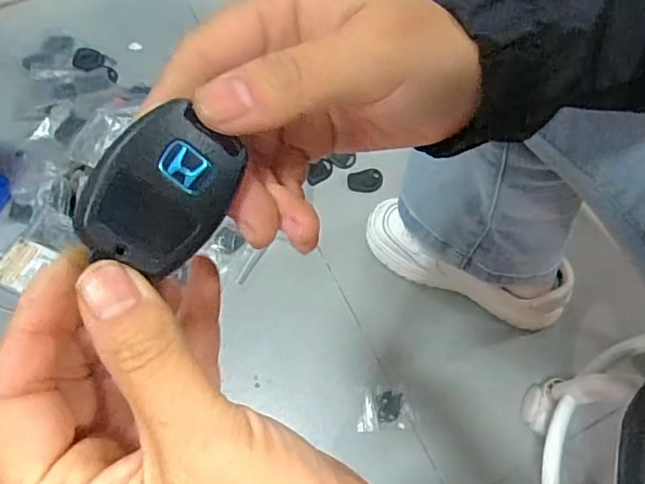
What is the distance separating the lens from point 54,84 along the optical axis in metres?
0.760

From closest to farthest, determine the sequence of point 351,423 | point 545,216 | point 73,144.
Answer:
point 545,216 < point 351,423 < point 73,144

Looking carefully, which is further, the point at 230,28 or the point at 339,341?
the point at 339,341

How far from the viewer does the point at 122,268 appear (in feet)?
0.466

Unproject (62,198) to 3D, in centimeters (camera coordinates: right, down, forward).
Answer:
(-31.6, -5.3, 69.7)

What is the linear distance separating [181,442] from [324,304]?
545 mm

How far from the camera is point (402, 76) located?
164mm

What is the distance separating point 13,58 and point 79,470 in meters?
0.805

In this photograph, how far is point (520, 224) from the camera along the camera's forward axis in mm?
457

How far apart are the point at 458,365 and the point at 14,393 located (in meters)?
0.583

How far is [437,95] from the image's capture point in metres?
0.175

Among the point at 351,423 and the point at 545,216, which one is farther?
the point at 351,423

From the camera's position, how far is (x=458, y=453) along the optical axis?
0.619 metres

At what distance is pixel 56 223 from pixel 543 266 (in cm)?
56.2

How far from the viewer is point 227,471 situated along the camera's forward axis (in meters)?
0.122

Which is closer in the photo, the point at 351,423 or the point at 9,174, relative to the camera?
the point at 351,423

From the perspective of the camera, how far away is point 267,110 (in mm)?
155

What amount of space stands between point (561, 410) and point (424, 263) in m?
0.210

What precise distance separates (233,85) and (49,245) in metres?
0.618

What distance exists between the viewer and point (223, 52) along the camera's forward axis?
0.544 ft

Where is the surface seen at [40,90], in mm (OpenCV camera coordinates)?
(-373, -201, 760)

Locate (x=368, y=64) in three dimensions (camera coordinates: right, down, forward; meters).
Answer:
(0.013, -0.050, 0.157)

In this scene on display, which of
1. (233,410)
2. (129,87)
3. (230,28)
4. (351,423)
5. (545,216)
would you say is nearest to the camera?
(233,410)
